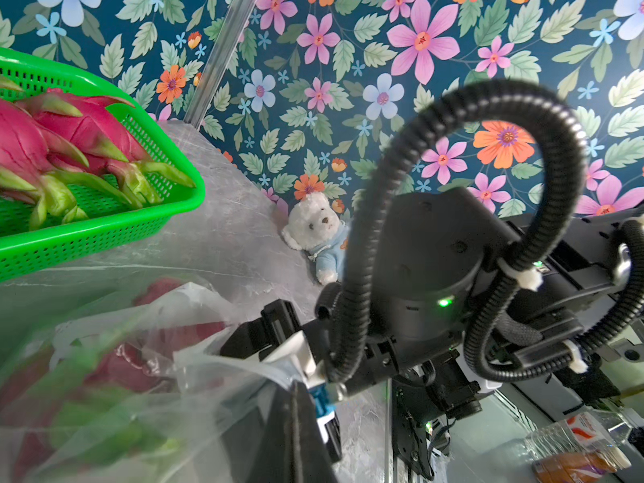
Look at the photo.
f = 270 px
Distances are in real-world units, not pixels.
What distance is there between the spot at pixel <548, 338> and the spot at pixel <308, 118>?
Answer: Roughly 64.1 centimetres
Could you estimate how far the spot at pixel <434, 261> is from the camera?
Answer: Roughly 12.3 centimetres
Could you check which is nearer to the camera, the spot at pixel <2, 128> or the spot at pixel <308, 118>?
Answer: The spot at pixel <2, 128>
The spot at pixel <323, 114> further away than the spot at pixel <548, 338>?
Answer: Yes
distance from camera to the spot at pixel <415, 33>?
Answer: Roughly 58.4 centimetres
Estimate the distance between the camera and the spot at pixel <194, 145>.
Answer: Roughly 62.7 centimetres
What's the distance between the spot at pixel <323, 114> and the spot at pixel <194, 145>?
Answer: Roughly 32.4 centimetres
